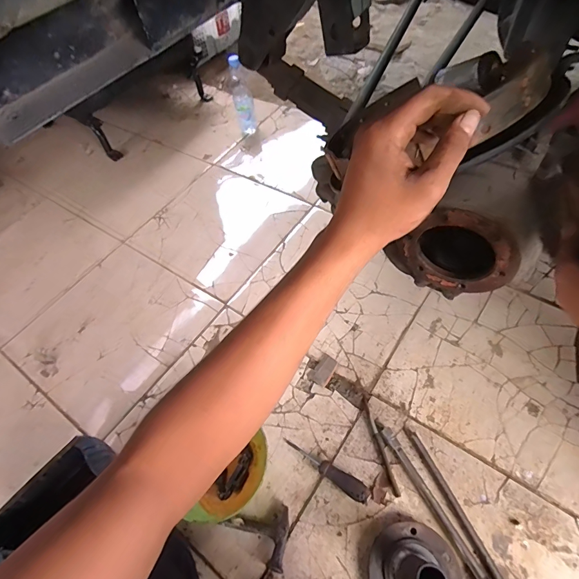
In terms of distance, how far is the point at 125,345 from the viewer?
82.3cm

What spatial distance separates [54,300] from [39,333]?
0.092 m

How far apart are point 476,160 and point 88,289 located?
34.83 inches

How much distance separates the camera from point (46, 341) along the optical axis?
32.26 inches

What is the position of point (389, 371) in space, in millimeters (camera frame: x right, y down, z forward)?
(204, 166, 731)

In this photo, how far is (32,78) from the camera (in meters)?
0.427

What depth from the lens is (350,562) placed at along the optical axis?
0.559 m

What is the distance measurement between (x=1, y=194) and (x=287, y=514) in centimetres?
112.7

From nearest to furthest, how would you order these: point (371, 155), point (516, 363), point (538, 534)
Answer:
point (371, 155) → point (538, 534) → point (516, 363)

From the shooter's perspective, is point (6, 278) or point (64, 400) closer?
point (64, 400)

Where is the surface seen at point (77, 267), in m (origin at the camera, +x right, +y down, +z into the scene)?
(-0.548, -0.058, 0.929)

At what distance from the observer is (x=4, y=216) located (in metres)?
1.037

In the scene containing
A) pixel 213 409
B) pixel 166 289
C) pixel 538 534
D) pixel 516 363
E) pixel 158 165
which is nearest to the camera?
pixel 213 409

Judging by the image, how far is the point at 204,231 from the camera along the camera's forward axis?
37.94 inches

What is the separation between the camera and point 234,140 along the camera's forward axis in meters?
1.206

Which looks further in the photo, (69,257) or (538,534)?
(69,257)

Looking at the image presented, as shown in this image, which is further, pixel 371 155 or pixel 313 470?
pixel 313 470

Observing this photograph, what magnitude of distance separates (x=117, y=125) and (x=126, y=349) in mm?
735

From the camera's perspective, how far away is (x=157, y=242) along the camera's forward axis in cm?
96.8

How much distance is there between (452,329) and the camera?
76.8cm

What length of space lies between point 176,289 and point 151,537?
2.233ft

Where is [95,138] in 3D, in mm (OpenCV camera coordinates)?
(-610, -476, 1129)

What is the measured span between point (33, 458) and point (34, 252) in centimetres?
53.6
